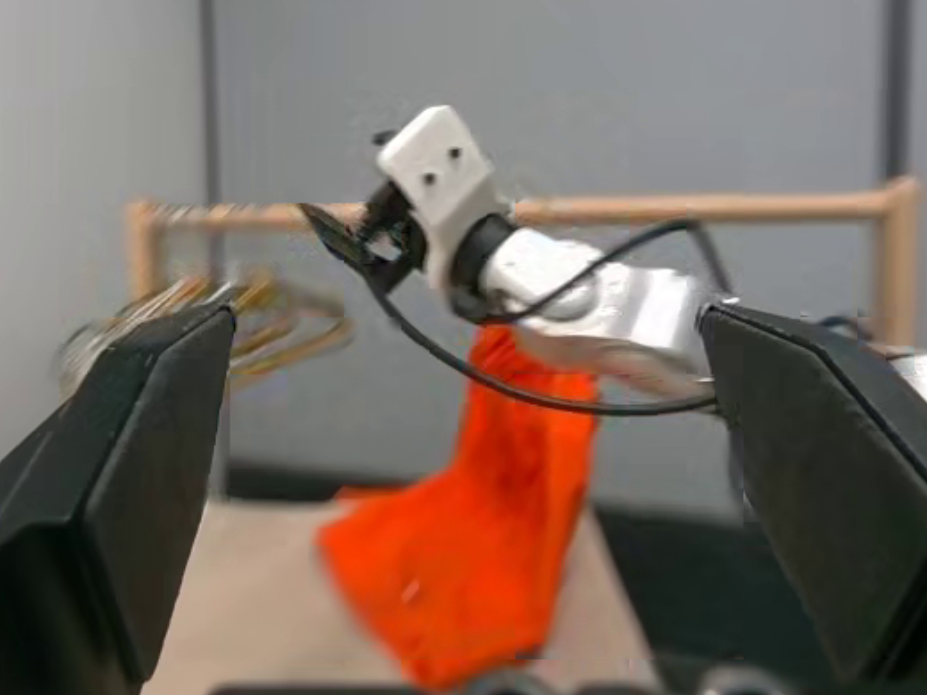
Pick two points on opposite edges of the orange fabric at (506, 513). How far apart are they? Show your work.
Actual size ≈ 25.3 cm
Edge pixels: (379, 638), (594, 427)
Apparent size = √((594 - 379)² + (638 - 427)²) = 301 px
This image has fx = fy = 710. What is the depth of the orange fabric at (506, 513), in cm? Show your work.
Distance from the camera = focal length × actual size / apparent size = 710 × 25.3 / 301 = 59.7 cm
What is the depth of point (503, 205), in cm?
42.0
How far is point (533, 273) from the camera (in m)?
0.39
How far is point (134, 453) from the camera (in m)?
0.07
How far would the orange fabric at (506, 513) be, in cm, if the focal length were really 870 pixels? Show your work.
Distance from the camera = focal length × actual size / apparent size = 870 × 25.3 / 301 = 73.1 cm
